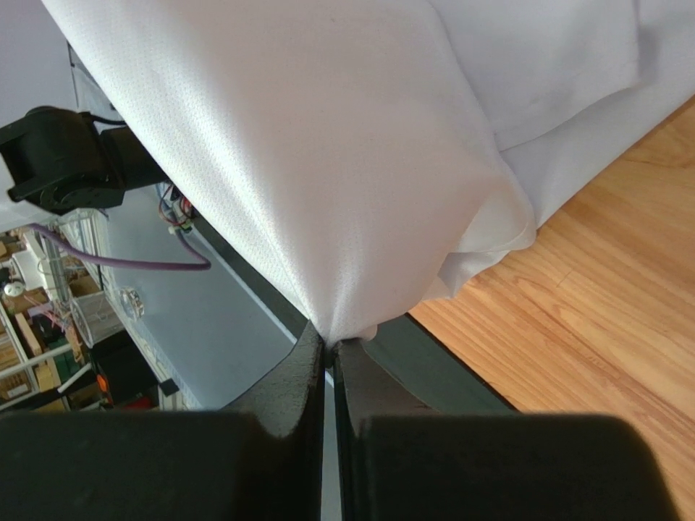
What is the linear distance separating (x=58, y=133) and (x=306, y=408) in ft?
1.393

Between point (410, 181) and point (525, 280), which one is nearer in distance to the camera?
point (410, 181)

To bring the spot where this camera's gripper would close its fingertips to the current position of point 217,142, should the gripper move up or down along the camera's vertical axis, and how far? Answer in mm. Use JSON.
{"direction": "up", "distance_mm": 49}

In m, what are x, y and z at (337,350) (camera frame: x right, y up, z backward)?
(-0.003, -0.021, -0.108)

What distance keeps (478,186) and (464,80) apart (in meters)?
0.072

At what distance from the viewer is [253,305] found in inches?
18.91

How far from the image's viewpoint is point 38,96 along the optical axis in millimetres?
663

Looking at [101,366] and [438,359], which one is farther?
[101,366]

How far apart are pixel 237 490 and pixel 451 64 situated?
0.657 ft

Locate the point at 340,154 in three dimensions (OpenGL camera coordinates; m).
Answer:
(-0.002, 0.031, -0.136)

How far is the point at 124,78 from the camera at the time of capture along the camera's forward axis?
0.128m

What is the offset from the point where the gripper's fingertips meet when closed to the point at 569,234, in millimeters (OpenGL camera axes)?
(109, 29, -72)

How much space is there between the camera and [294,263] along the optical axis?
0.406 ft

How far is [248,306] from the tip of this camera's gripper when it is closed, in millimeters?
355

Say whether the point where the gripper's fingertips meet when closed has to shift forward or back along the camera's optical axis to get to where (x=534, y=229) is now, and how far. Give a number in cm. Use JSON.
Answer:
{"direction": "forward", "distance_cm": 7.4}

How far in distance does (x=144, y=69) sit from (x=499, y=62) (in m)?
0.150

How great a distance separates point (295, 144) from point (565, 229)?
0.149m

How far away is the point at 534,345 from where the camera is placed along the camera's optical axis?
0.840ft

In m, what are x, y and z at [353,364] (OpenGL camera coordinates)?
(0.001, -0.022, -0.097)

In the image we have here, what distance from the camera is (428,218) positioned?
5.52 inches

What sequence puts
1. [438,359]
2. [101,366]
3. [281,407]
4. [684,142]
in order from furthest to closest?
[101,366] → [438,359] → [684,142] → [281,407]

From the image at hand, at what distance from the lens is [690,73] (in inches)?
6.59

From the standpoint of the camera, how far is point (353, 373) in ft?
0.302

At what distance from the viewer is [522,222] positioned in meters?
0.212

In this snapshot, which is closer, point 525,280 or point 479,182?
point 479,182

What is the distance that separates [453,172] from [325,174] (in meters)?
0.045

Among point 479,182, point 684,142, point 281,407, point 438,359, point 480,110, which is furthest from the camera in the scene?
point 438,359
